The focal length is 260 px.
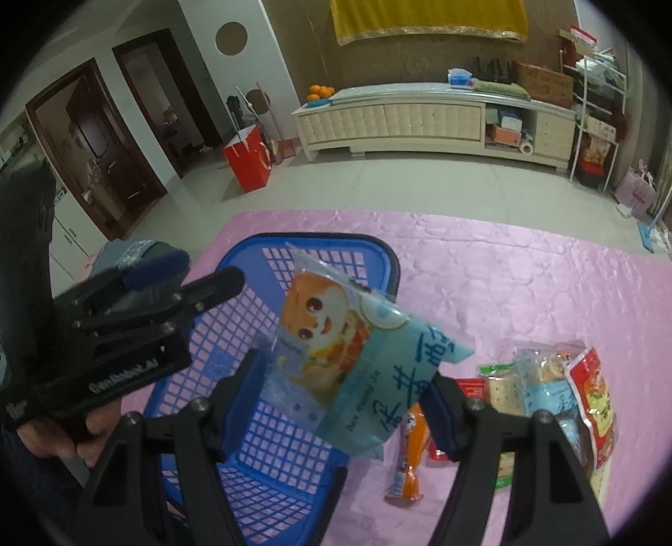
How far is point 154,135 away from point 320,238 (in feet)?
9.978

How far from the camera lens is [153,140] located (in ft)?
6.241

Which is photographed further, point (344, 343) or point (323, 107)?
point (323, 107)

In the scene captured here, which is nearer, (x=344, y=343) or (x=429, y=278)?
(x=344, y=343)

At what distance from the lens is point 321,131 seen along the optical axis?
1.374 m

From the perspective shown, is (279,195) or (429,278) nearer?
(429,278)

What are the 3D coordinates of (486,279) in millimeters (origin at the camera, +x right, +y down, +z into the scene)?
(194, -8, 295)

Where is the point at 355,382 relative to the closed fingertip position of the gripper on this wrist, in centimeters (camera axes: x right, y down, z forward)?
(0.6, 0.3, -3.0)

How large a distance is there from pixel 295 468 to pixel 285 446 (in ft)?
0.091

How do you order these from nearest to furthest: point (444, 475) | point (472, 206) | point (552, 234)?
point (444, 475) → point (552, 234) → point (472, 206)

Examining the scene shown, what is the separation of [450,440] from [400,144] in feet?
5.048

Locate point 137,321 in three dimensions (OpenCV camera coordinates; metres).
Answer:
(-0.081, 0.015, 0.080)

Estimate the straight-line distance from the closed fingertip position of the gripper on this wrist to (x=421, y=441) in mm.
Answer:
139

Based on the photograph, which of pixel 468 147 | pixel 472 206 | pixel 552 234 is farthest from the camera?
pixel 468 147

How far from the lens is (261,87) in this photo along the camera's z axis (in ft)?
4.683

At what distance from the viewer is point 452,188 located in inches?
42.85

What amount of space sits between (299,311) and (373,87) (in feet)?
5.397

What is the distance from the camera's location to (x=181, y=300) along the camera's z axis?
0.100 m

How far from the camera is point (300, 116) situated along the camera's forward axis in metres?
1.315

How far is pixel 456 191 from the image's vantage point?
107.3 centimetres

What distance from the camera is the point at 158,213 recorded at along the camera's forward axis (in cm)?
198.8

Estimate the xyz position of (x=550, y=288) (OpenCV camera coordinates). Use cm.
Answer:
(28.8, 0.4, 25.7)

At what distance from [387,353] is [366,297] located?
23mm

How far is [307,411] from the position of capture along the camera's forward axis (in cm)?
11.0

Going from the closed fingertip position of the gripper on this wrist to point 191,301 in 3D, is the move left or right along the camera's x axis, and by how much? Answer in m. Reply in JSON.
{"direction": "left", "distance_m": 0.069}

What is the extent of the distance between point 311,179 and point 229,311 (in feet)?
4.397

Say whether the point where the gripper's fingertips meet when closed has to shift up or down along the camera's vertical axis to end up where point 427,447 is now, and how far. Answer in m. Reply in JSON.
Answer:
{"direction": "down", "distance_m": 0.117}
